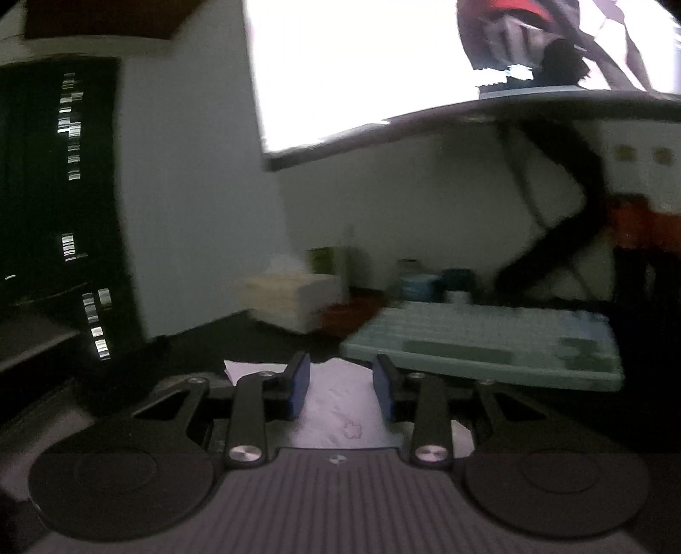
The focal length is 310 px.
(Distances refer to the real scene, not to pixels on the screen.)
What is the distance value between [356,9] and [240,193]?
0.71 m

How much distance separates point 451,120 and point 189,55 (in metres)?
1.26

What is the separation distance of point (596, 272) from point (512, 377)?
328 millimetres

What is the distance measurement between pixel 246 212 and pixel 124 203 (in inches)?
24.62

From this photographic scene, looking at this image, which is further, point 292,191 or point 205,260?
point 205,260

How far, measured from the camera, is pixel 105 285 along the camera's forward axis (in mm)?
1041

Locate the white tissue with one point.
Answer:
[341, 414]

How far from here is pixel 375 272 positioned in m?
0.71

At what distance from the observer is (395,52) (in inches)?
11.52

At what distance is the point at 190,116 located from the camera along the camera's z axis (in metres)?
1.02

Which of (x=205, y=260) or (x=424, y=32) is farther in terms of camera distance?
(x=205, y=260)

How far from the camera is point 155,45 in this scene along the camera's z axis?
1.00 metres

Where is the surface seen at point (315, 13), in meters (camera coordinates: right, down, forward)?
(-0.029, -0.377, 0.325)

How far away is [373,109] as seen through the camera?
334 mm

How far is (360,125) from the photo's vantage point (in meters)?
0.35

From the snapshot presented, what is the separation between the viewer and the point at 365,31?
301mm

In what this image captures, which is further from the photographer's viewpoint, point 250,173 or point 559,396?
point 250,173

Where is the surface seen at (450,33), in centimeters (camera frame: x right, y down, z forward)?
(12.4, -26.9, 24.7)
